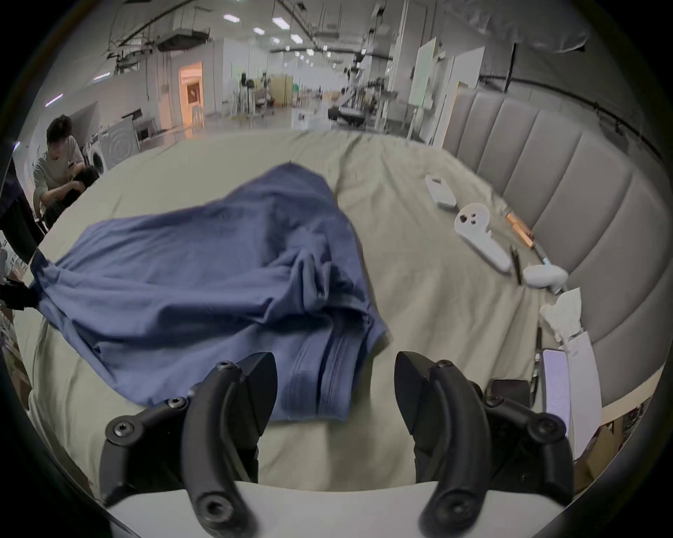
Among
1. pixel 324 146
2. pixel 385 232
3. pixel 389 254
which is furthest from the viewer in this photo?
pixel 324 146

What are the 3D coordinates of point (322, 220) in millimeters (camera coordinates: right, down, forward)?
(-17, -60, 240)

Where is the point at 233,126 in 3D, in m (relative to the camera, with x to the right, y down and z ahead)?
(-1.887, -2.604, 2.693)

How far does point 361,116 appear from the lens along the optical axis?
2968 millimetres

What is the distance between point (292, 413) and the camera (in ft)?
0.462

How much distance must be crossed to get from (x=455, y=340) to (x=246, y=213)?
28.4cm

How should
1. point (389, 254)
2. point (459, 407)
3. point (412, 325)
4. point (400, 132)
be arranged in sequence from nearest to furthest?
1. point (459, 407)
2. point (412, 325)
3. point (389, 254)
4. point (400, 132)

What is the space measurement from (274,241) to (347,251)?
0.282 ft

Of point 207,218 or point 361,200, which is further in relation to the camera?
point 361,200

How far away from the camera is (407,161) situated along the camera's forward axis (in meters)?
0.464

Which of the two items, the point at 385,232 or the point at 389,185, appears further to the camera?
the point at 389,185

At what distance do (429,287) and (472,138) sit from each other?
2.297ft

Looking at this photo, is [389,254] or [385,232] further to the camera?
[385,232]

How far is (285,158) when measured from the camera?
1.280 ft

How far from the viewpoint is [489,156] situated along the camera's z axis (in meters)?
0.450

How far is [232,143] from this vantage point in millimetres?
466

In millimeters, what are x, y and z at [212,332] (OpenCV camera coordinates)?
(-136, 70, 184)

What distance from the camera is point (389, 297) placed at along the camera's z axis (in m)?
0.194

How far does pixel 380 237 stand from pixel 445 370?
188mm

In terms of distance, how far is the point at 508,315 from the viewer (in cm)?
18.9

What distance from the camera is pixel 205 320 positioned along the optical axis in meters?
0.185

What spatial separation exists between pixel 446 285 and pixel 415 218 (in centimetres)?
12.7

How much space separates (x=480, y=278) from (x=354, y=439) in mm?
244
